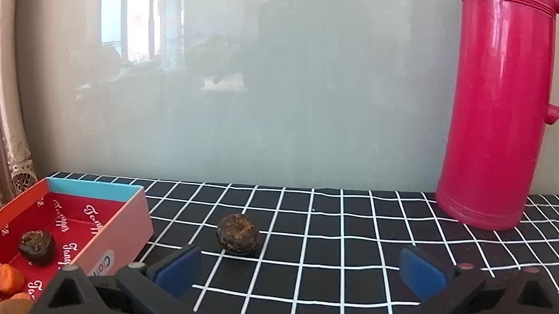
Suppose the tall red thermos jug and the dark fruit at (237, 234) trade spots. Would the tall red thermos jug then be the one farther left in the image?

Yes.

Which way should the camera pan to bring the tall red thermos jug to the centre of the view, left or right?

Right.

